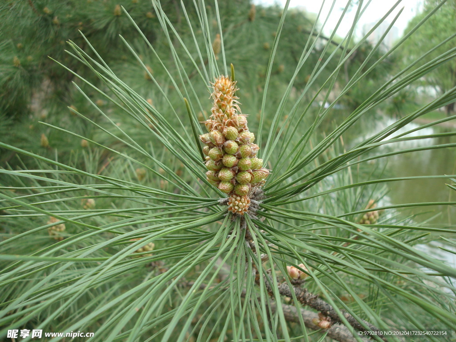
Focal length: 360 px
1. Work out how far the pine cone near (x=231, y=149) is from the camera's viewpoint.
16.8 cm.
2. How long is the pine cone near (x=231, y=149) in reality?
6.6 cm.
